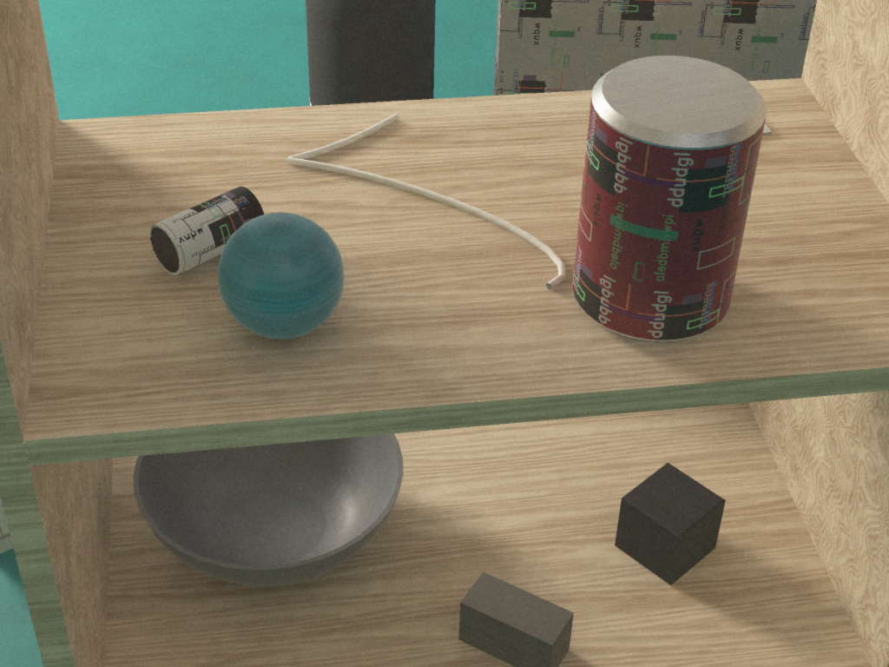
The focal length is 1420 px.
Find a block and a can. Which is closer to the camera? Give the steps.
Block: pixel (514, 624), depth ≈ 77.9 cm
Can: pixel (665, 195), depth ≈ 58.9 cm
Comparison: 58.9 < 77.9
Answer: can
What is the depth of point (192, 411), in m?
0.602
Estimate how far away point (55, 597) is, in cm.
64.7
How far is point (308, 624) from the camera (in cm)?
81.7
